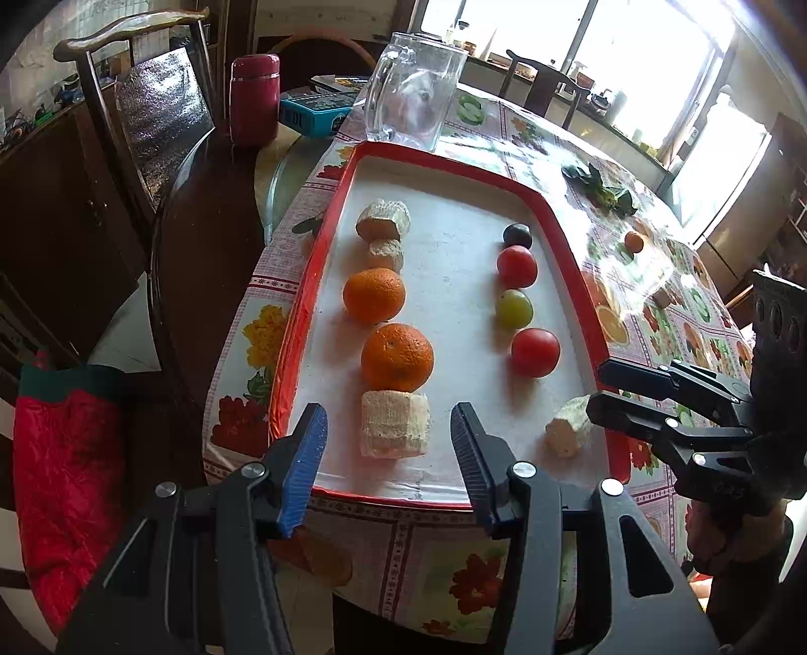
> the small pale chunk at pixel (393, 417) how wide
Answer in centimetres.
3.0 cm.
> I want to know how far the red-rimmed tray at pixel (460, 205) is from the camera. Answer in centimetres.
28.2 cm.
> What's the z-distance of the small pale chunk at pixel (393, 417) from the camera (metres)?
0.133 m.
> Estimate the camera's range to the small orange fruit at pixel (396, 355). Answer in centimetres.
14.5 cm.
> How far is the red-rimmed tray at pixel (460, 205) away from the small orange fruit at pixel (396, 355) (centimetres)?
20.3 cm.
